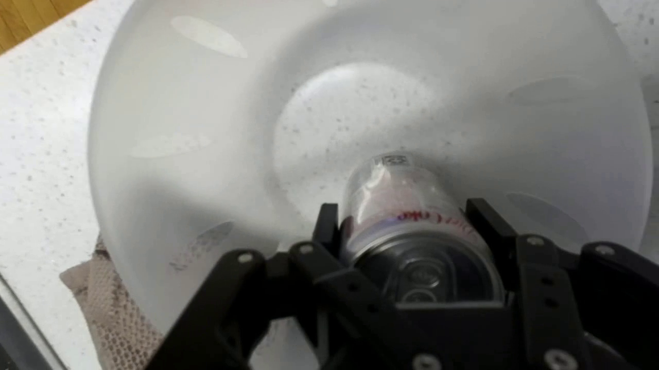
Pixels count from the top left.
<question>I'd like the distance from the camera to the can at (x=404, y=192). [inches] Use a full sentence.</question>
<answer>The distance between the lens and the can at (x=404, y=192) is 5.7 in.</answer>
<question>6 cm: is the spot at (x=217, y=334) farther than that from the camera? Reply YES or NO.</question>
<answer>YES</answer>
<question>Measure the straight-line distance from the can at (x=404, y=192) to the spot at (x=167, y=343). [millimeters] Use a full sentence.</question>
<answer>Measured in 3D, the distance from the can at (x=404, y=192) to the spot at (x=167, y=343) is 95 mm.</answer>
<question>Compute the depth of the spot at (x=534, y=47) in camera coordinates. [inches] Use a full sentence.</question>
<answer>Seen from the camera, the spot at (x=534, y=47) lies at a depth of 7.5 in.</answer>
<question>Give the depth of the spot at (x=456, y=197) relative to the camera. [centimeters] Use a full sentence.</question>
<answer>The depth of the spot at (x=456, y=197) is 21.9 cm.</answer>
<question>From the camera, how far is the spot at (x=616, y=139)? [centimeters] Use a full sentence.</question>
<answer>The spot at (x=616, y=139) appears at a camera distance of 19.6 cm.</answer>
